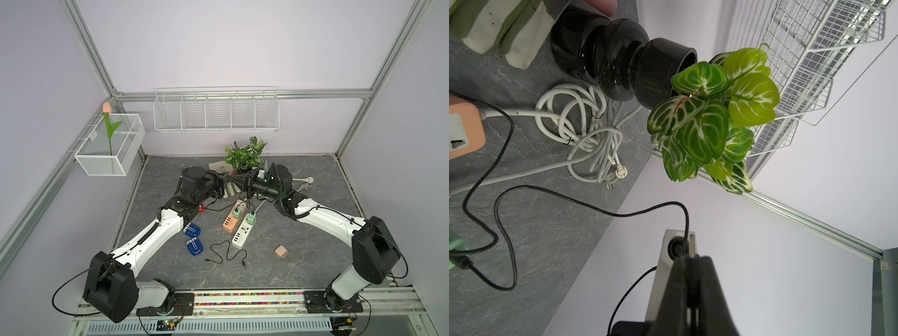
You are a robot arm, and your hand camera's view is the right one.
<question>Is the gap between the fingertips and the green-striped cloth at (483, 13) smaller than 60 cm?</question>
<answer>yes</answer>
